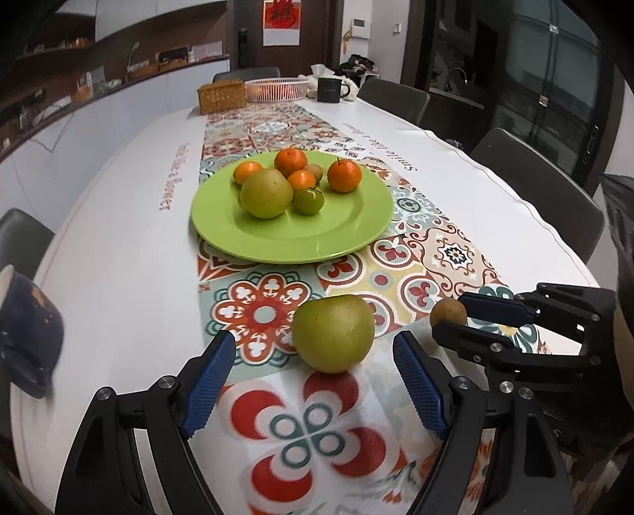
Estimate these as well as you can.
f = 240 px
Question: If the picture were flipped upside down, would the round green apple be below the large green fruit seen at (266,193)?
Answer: no

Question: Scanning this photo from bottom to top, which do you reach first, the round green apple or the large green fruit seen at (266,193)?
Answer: the round green apple

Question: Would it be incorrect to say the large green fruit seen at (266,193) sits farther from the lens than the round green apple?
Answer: no

